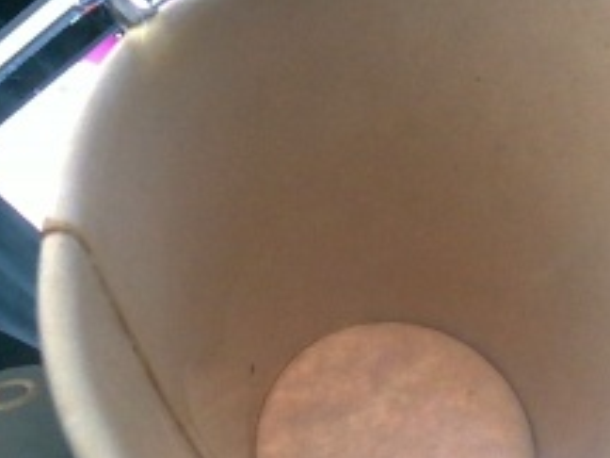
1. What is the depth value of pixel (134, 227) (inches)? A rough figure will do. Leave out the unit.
4
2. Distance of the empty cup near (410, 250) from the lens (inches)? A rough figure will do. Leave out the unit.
6
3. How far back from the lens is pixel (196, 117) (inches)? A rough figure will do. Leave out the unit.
4
